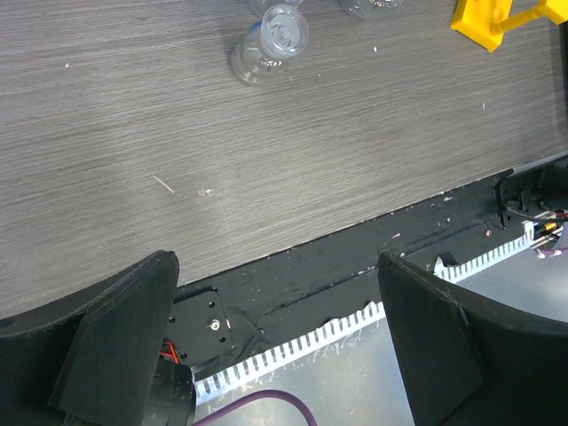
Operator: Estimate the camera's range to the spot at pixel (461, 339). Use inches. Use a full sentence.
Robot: From the viewpoint of this photo, the spot at pixel (461, 339) is 3.2 in away.
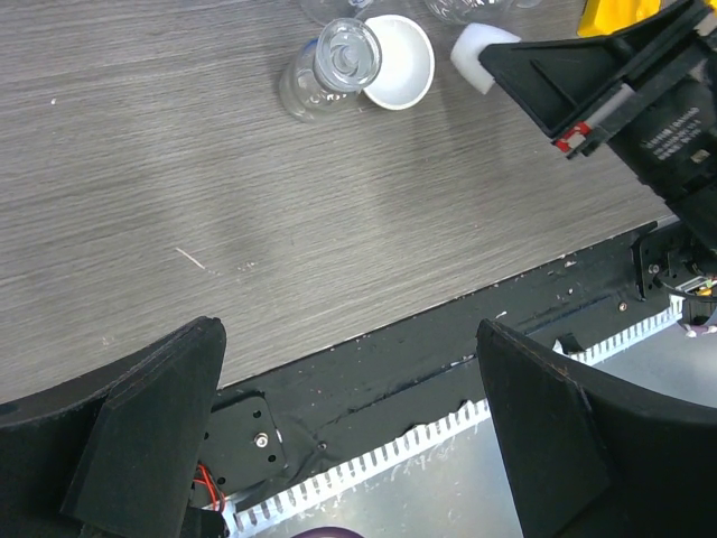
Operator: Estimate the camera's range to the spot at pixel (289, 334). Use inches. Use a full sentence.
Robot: From the viewpoint of this photo, the spot at pixel (289, 334) is 13.6 in away.
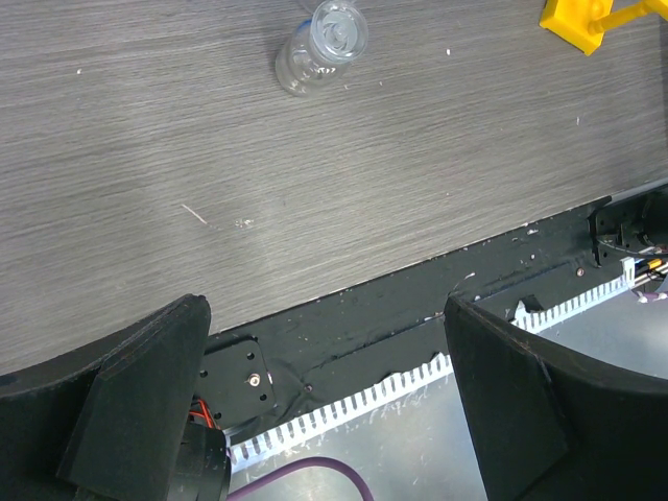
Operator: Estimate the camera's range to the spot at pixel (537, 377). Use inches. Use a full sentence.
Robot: From the viewpoint of this photo, the spot at pixel (537, 377) is 3.3 in away.
